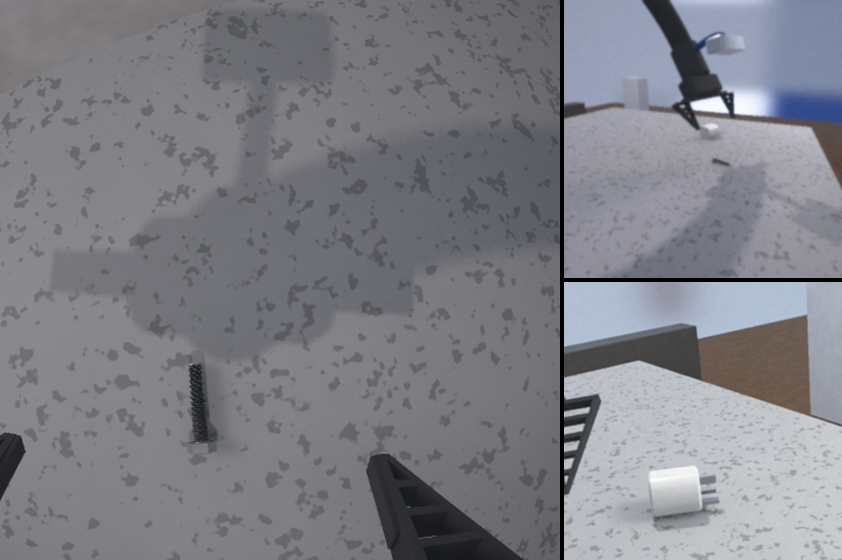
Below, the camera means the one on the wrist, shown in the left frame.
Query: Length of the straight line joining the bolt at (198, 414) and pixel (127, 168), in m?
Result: 0.139
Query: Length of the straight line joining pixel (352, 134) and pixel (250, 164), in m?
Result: 0.063
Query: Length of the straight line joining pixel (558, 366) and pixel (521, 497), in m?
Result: 0.078
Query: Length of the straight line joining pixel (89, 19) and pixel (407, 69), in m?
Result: 0.376
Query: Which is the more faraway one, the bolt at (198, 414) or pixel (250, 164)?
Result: pixel (250, 164)
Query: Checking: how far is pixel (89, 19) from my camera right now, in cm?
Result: 43.1
